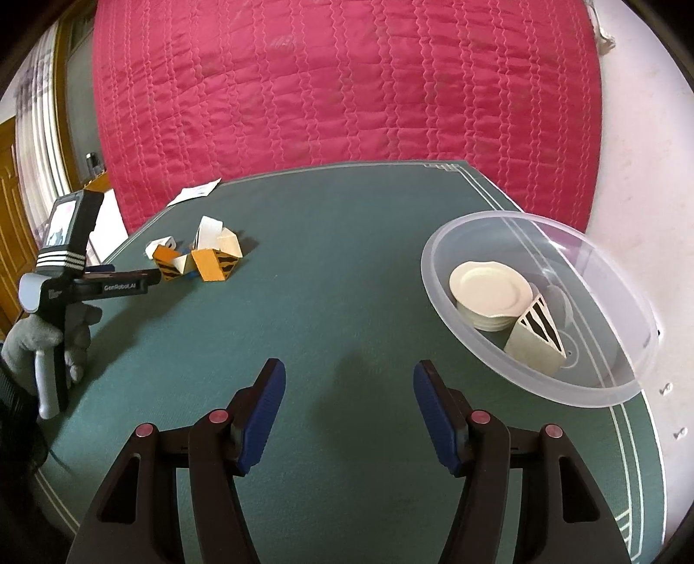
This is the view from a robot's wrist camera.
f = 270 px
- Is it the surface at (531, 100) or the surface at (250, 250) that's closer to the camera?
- the surface at (250, 250)
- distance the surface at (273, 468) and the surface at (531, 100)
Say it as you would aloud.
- eight hundred fifty-two millimetres
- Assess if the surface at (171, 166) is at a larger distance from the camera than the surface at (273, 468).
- yes
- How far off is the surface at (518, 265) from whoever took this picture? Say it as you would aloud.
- two hundred thirty millimetres
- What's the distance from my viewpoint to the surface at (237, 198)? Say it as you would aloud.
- four hundred eighty-eight millimetres
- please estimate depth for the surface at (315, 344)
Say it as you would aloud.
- one hundred eighty-eight millimetres
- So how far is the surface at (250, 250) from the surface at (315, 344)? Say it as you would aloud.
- one hundred seventy-nine millimetres
